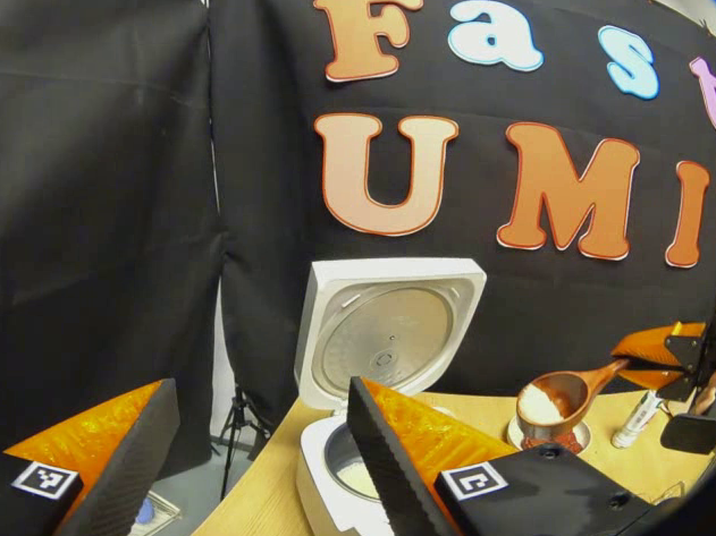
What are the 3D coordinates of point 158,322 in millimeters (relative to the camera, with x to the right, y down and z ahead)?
(-423, 144, 690)

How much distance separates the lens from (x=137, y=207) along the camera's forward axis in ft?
1.962

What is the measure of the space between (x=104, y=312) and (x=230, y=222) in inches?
18.04

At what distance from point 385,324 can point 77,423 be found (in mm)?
357

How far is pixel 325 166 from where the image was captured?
846 mm

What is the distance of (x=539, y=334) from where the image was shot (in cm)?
81.2

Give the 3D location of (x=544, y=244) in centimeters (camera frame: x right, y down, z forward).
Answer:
(44.1, -5.0, 76.9)

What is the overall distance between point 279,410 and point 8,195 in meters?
1.079

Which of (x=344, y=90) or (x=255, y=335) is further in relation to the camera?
(x=255, y=335)

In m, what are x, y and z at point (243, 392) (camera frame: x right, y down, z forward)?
(-0.365, 0.493, 1.129)

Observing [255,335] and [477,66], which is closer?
[477,66]

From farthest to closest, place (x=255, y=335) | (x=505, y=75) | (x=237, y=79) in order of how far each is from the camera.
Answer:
(x=255, y=335), (x=237, y=79), (x=505, y=75)

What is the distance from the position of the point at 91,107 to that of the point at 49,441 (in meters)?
0.639

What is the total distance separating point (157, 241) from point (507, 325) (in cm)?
83.1

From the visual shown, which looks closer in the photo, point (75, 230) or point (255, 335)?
point (75, 230)

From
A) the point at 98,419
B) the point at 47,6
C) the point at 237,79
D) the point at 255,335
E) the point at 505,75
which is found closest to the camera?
the point at 98,419

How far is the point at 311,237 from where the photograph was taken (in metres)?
0.913

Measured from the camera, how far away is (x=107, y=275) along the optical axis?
21.03 inches

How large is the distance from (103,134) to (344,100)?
55.9 centimetres

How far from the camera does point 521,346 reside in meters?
0.827

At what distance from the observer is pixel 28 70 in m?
0.295

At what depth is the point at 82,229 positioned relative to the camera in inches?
18.28

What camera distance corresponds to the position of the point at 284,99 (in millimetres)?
843
